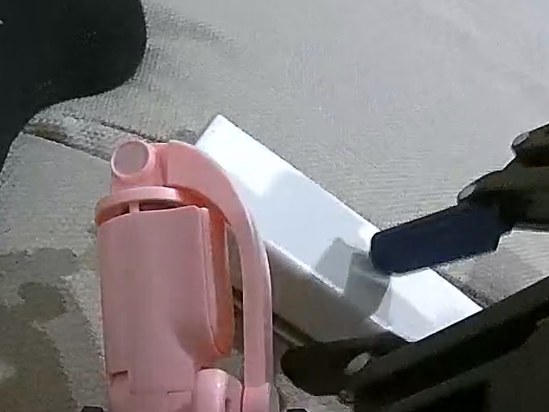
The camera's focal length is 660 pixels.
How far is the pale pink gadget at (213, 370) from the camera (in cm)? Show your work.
True size ≈ 3.7 cm
Edge pixels: (106, 378), (273, 366)
Size in the image = √((273 − 106)² + (378 − 366)²) = 167 px
Distance from the camera = focal length × true size ÷ size in the image = 660 × 3.7 ÷ 167 = 14.6 cm
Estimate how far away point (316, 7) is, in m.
0.37
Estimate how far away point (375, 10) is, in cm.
40.5
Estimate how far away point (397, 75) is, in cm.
36.9
